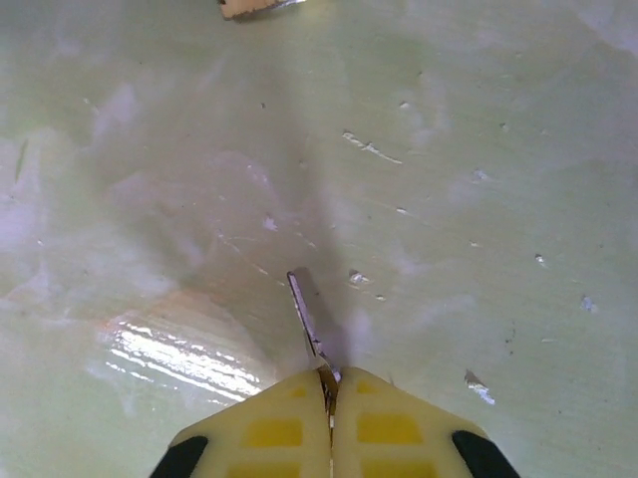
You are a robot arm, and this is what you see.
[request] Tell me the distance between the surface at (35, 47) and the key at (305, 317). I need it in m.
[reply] 0.110
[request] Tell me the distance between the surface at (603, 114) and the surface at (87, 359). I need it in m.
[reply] 0.146
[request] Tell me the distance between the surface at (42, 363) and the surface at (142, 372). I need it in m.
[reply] 0.029
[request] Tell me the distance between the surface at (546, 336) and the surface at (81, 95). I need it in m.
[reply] 0.138
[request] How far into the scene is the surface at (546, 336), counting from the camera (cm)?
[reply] 9.1
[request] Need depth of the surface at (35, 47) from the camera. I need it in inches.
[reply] 4.4
